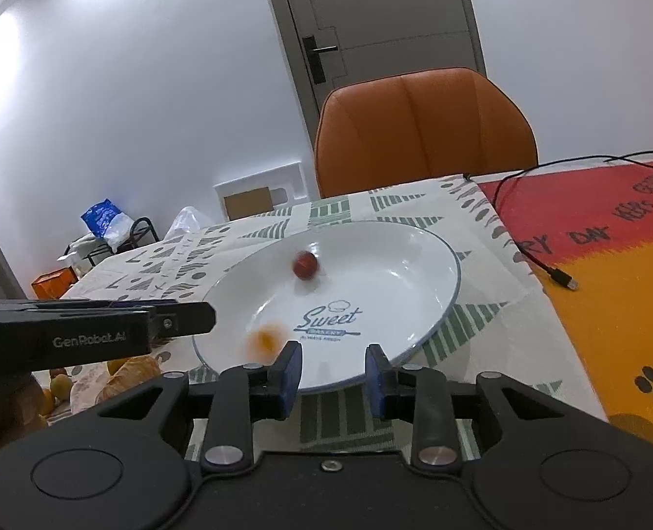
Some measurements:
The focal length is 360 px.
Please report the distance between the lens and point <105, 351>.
approx. 12.4 centimetres
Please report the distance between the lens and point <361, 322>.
approx. 27.1 centimetres
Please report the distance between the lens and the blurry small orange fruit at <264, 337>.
approx. 28.4 centimetres
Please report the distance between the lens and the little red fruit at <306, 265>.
approx. 33.1 centimetres
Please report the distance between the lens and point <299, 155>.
approx. 167.4 centimetres
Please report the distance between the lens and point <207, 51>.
approx. 144.1 centimetres
